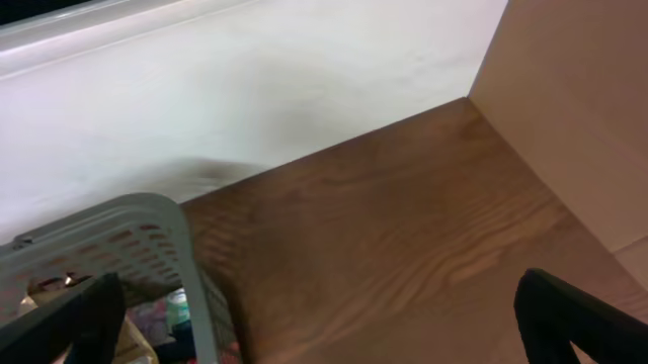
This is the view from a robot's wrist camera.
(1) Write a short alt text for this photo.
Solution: A grey plastic container of assorted items sits at the left of a mostly bare brown wood-grain surface, seen between dark gripper fingers.
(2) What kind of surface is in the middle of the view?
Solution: It is a brown surface with a wood-grain look, with a white wall-like surface behind it.
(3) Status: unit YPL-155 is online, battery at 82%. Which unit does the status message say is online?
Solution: The unit that is online is YPL-155.
(4) What is the true 3D distance from the surface at (273, 50) to the surface at (169, 128)? Roughly is fine. Spell it out.
Solution: two hundred six millimetres
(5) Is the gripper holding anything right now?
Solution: No, the gripper's dark fingers are apart with nothing between them.
(6) dist the spot seen at (577, 111) to the surface at (180, 46)? Roughly is fine. Spell it out.
Solution: five hundred eighty-seven millimetres
(7) From the camera's viewpoint, is the surface at (22, 85) closer in than the surface at (169, 128)?
Solution: yes
(8) What distance is the spot seen at (577, 111) from the camera at? Roughly is fine. Spell it out.
Solution: five hundred five millimetres
